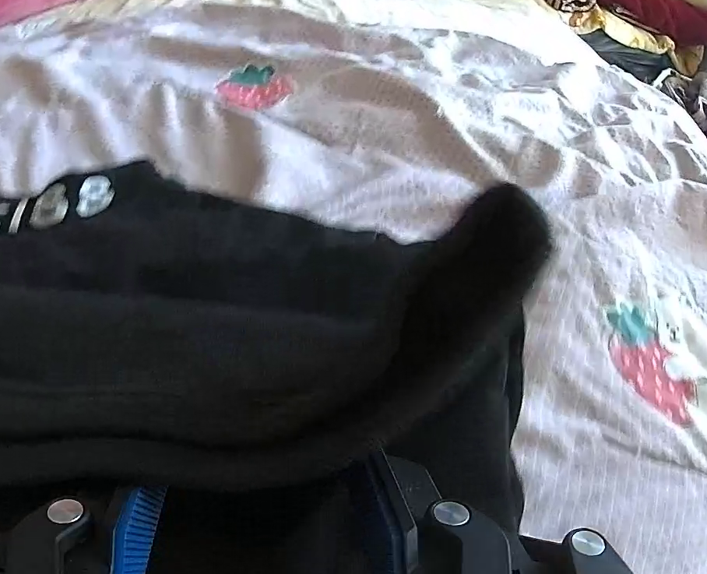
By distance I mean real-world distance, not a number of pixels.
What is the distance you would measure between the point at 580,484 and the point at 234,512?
122 millimetres

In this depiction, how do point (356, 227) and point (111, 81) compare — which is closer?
point (356, 227)

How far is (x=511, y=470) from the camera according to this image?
0.132 metres

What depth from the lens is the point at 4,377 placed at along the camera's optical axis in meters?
0.125

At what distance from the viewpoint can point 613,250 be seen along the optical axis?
238mm

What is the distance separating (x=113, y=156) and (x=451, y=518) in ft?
0.858

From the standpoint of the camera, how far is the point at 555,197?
25.8 cm

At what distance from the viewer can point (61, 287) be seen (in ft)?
0.538

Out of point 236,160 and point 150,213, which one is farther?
point 236,160

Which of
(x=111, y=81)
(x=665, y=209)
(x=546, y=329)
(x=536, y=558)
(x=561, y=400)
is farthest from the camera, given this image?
(x=111, y=81)

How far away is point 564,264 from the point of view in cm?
22.5

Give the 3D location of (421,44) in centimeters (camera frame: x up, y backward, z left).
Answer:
(23.5, -42.4, -7.6)

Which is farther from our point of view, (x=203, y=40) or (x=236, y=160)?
(x=203, y=40)

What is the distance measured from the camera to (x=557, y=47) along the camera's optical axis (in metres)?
0.606

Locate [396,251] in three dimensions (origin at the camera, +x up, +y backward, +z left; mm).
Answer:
(14, -192, -18)

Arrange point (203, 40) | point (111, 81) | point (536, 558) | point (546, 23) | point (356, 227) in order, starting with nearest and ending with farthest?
point (536, 558), point (356, 227), point (111, 81), point (203, 40), point (546, 23)

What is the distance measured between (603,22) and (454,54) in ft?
3.826

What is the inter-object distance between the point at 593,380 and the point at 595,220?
0.106 metres

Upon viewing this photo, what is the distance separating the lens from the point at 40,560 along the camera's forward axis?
0.176 feet

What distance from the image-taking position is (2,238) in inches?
7.00

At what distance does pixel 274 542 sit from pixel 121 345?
3.05 inches

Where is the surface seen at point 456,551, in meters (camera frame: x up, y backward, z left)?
(-0.043, -0.071, -0.019)
